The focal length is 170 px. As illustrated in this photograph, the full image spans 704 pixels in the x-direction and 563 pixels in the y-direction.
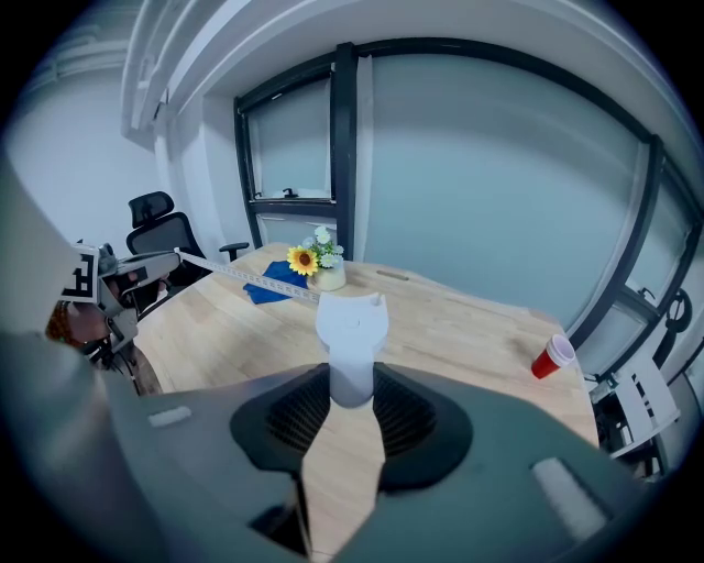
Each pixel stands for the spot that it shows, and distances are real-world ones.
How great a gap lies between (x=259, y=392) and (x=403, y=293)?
48.8 cm

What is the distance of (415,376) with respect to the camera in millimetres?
84

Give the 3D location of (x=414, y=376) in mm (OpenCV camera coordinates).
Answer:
(36, 56, 84)

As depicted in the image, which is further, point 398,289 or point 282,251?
point 282,251

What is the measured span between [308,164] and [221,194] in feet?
2.31

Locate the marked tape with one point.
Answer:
(257, 279)

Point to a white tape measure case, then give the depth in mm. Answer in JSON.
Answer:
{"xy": [352, 331], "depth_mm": 114}

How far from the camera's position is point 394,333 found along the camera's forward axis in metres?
0.38

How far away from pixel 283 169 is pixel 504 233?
1375 mm

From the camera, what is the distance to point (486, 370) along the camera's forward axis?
278 millimetres

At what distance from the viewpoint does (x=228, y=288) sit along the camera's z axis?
1.680ft

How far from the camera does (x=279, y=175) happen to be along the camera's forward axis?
100.6 centimetres

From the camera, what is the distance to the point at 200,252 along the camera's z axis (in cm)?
96.3

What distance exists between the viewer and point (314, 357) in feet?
1.06

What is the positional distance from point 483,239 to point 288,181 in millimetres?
1233

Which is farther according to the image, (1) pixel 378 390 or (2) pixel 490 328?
(2) pixel 490 328

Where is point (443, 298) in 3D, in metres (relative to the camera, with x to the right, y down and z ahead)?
(0.289, 0.059, 0.482)

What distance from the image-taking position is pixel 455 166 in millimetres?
587

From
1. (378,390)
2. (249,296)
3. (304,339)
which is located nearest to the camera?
(378,390)
